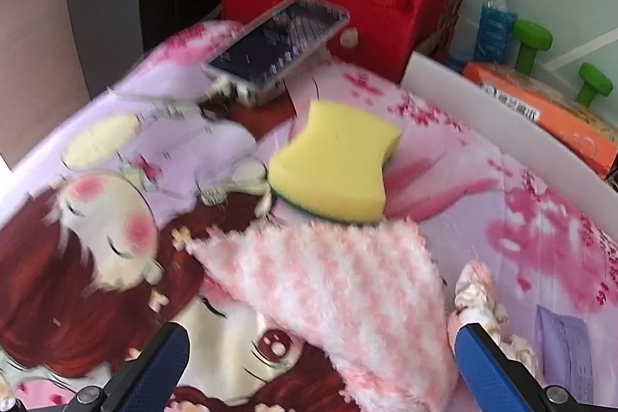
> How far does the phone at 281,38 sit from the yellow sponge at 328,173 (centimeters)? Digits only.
18.2
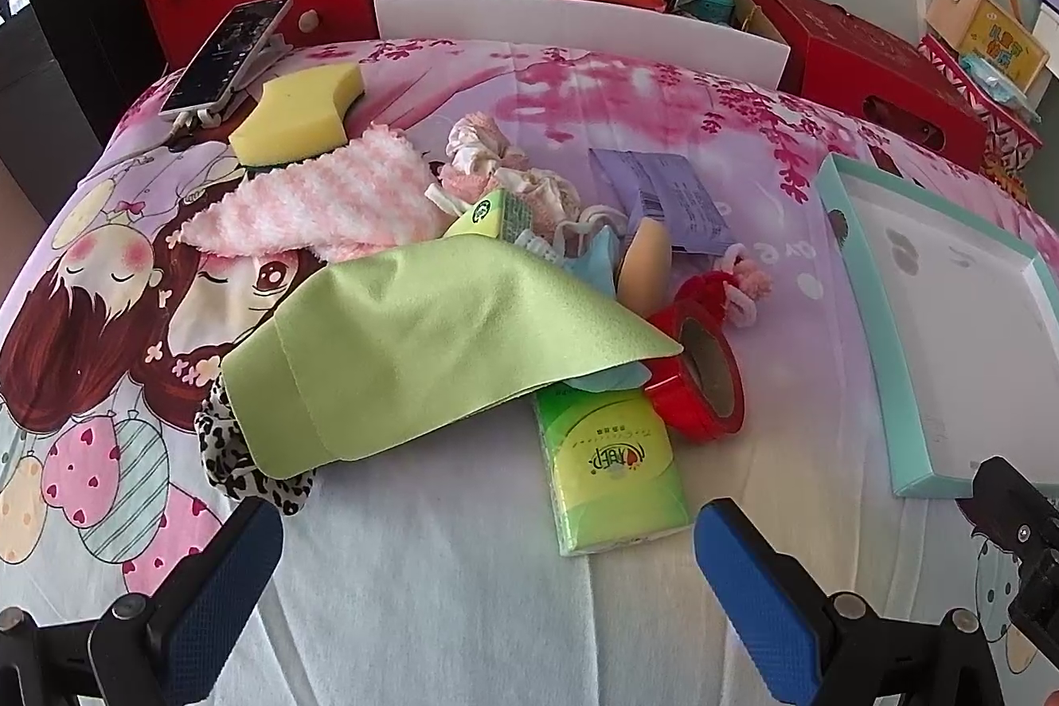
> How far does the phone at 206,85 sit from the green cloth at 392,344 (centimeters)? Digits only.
34.3
